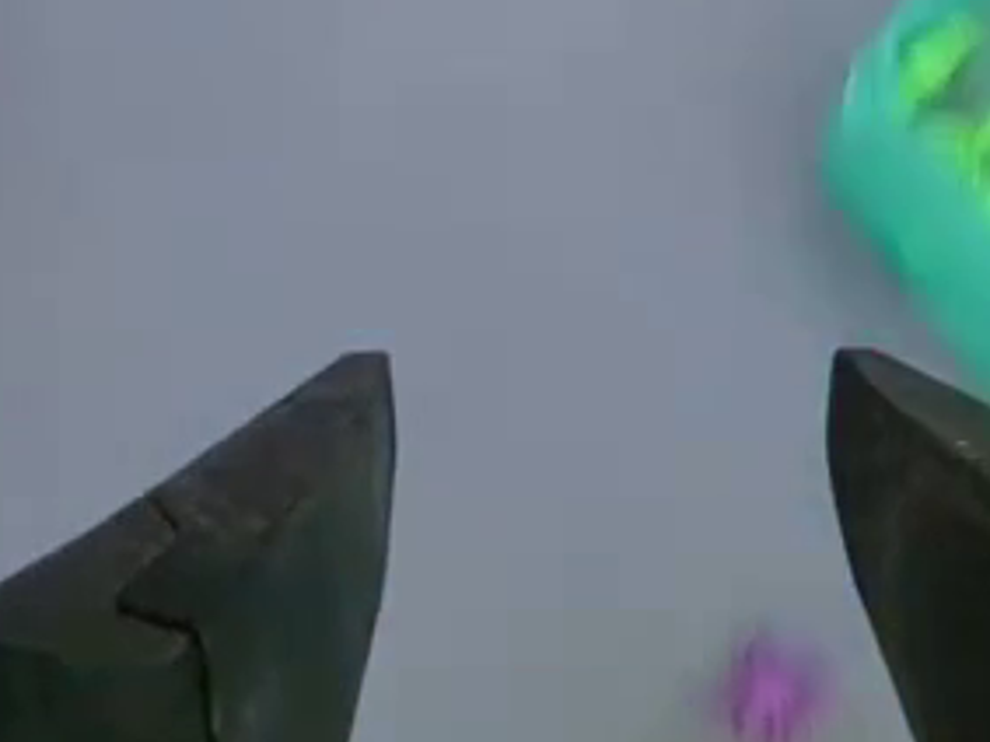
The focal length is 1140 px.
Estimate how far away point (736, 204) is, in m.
0.285
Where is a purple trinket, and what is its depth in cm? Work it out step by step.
Location: (774, 687)
Endpoints: (722, 684), (817, 718)
Span in the image = √((817 − 722)² + (718 − 684)²) = 101 px
Physical span ≈ 2.3 cm
Depth = focal length × physical span / span in the image = 1140 × 2.3 / 101 = 26.0 cm
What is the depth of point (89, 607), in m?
0.061
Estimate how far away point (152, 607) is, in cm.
6.1
